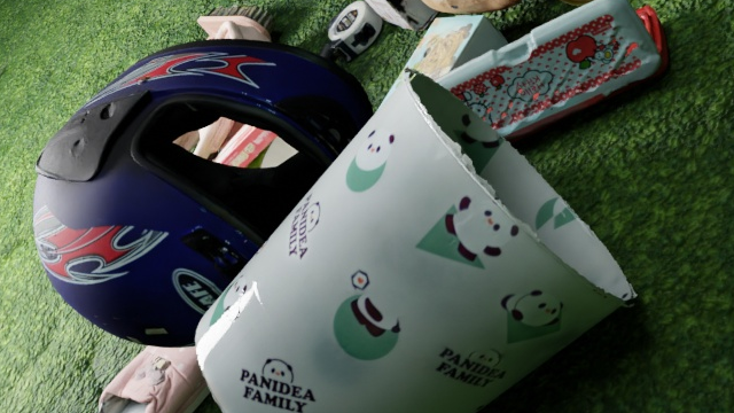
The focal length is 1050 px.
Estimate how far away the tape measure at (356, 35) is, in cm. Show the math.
Edge pixels: (370, 7), (322, 55)
Actual size ≈ 8.3 cm
Size in the image = √((370 − 322)² + (55 − 7)²) = 68 px
Depth = focal length × actual size / size in the image = 1050 × 8.3 / 68 = 128.2 cm
